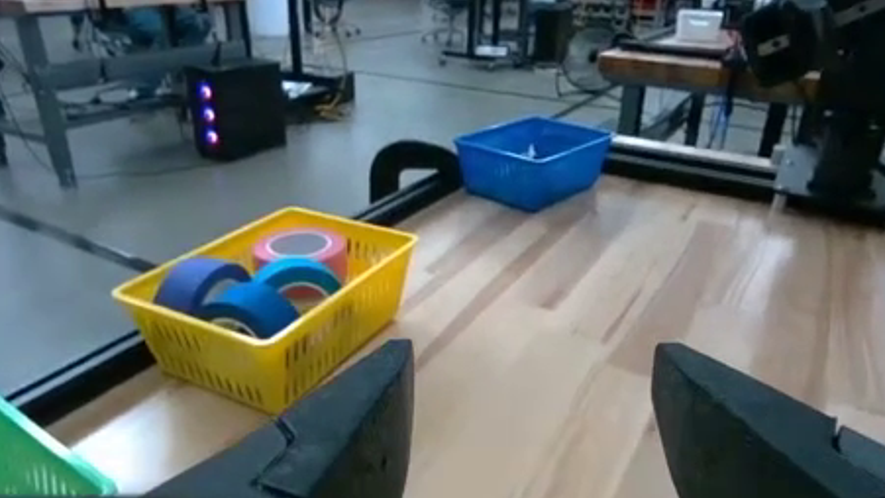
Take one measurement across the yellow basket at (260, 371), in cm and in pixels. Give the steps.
Actual size ≈ 16.6 cm
Opposite edges: (161, 368), (414, 242)
Size in pixels = √((414 − 161)² + (368 − 242)²) = 283 px
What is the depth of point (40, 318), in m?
1.979
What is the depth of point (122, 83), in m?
3.457
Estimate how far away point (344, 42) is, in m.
5.282
